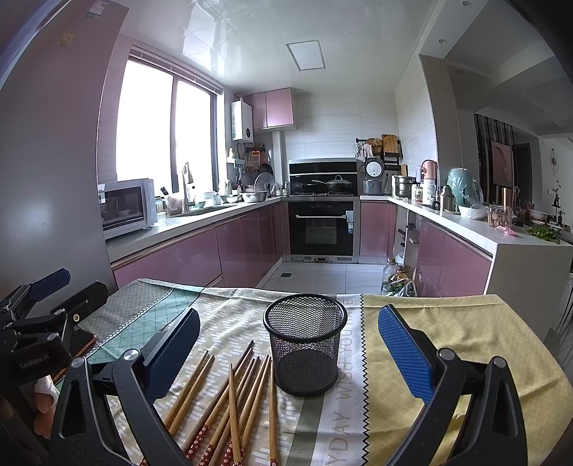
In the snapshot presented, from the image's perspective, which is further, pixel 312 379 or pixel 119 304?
pixel 119 304

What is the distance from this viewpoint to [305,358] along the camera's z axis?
197 mm

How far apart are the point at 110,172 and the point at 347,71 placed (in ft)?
8.235

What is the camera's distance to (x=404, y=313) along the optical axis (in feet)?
1.131

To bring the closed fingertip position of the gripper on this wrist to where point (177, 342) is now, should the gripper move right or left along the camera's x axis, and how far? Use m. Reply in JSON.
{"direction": "left", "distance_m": 0.048}

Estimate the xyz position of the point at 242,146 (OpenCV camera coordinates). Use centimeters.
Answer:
(-57.0, -131.2, 259.3)

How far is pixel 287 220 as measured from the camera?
101.30 inches

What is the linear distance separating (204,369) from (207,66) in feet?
8.283

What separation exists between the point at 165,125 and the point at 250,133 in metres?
1.284

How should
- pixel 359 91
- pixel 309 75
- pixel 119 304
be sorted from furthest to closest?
pixel 359 91 > pixel 309 75 > pixel 119 304

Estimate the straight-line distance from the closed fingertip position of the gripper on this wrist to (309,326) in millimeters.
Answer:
129

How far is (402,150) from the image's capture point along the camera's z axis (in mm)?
2400

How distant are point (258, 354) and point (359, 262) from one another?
2404mm

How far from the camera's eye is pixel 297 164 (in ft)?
9.160

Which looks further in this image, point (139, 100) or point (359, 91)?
point (359, 91)

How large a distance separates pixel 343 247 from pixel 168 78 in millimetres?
2628

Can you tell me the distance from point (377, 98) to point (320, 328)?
3246mm

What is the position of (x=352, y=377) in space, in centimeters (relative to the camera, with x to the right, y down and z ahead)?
(8.4, 16.3, 23.5)

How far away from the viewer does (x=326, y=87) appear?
2.325 m

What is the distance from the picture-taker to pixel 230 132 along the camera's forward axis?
232.8cm

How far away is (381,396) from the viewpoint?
19.6 cm

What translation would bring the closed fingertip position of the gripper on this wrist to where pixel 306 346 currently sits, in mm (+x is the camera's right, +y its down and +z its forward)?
(18, 56, 62)

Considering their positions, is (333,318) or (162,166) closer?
(333,318)

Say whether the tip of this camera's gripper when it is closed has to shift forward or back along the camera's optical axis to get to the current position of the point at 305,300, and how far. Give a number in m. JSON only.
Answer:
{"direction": "forward", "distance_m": 0.127}

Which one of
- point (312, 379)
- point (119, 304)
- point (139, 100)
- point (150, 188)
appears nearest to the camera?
point (312, 379)

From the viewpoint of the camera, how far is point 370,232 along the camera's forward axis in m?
2.381

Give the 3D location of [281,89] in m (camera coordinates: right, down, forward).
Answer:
(-0.062, -2.103, 2.361)
